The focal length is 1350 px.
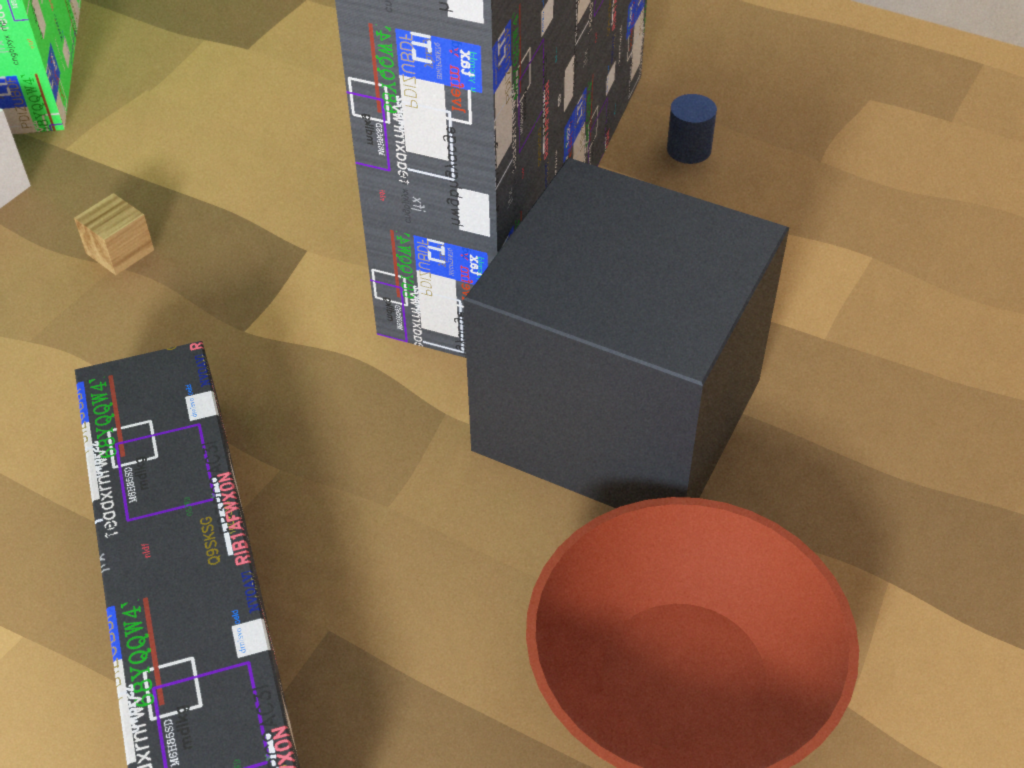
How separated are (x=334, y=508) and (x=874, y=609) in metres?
0.193

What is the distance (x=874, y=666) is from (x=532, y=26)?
0.794 feet

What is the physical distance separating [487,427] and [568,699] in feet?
0.365

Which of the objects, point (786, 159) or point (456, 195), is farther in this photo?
point (786, 159)

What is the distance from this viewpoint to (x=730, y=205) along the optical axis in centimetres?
59.5

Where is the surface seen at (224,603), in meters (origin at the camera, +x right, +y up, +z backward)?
(-0.090, -0.069, -0.422)

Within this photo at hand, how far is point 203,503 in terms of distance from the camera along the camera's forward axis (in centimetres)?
44.7

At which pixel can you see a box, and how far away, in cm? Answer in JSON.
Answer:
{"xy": [619, 336], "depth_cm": 43.2}

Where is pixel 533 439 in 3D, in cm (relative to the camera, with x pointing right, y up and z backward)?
(0.8, -2.0, -48.1)

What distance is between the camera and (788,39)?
0.675 metres

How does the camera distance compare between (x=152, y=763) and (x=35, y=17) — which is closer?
(x=152, y=763)

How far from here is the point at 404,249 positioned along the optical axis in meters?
0.502

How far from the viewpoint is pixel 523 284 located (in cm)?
44.7

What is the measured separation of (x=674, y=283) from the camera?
44.7 cm

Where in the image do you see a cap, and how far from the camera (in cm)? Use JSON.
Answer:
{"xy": [691, 128], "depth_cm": 59.8}

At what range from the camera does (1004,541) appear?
47.7 centimetres

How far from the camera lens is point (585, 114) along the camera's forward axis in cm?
56.3

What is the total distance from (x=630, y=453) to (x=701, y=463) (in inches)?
1.05

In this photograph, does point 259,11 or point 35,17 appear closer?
point 35,17
